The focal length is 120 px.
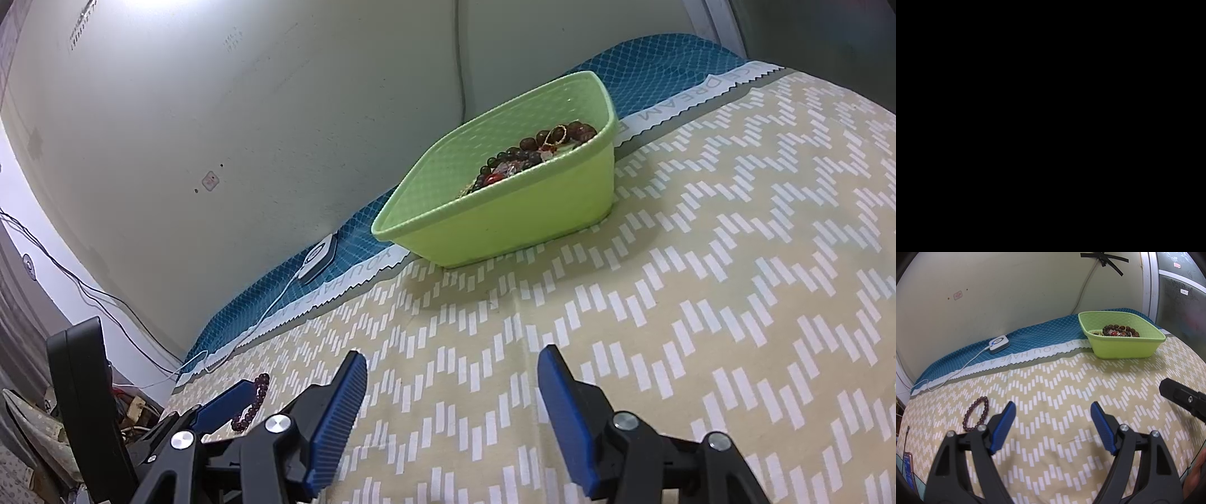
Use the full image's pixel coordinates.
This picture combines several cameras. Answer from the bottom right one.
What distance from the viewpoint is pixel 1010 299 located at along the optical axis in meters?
0.295

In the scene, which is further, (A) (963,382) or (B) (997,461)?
(A) (963,382)

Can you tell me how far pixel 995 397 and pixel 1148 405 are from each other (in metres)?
0.230

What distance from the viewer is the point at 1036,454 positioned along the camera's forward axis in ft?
0.365

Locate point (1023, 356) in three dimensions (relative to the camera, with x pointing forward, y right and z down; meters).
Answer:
(0.253, -0.060, -0.046)

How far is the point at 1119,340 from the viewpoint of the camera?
152 millimetres

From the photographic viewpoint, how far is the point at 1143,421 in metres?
0.109

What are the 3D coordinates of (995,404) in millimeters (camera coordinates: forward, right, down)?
(170, -86, 42)

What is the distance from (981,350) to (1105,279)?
500 millimetres

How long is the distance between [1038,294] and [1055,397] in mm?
323

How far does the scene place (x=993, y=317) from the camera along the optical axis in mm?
321

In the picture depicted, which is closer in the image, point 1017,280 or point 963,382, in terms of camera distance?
point 963,382

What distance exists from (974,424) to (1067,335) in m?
0.283

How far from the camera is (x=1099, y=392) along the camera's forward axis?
0.155 meters

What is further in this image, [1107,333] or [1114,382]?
[1107,333]

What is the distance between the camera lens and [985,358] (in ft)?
0.931

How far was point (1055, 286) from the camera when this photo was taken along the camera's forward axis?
0.298 meters
